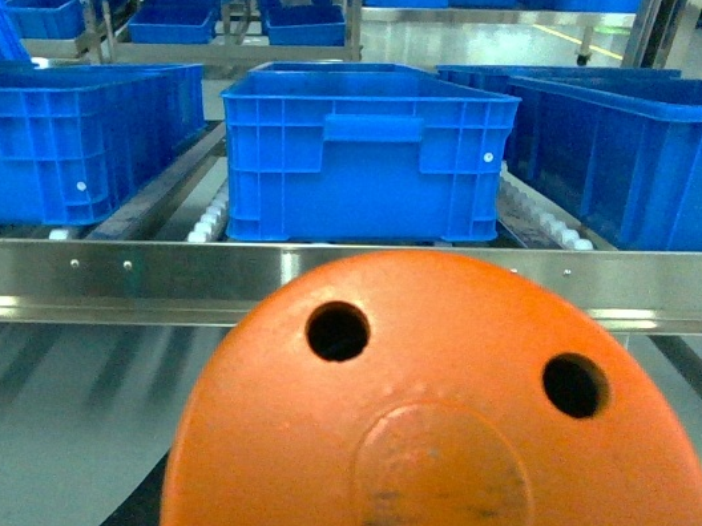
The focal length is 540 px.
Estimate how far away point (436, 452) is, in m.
0.068
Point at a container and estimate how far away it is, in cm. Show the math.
Position in the image: (356, 154)
Edges: (229, 152), (501, 152)
Span in the image = 501 − 229 = 272 px
True span ≈ 29.4 cm
Distance = focal length × true span / span in the image = 540 × 29.4 / 272 = 58.4 cm
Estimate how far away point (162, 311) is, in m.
0.590
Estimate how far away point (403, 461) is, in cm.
6.8
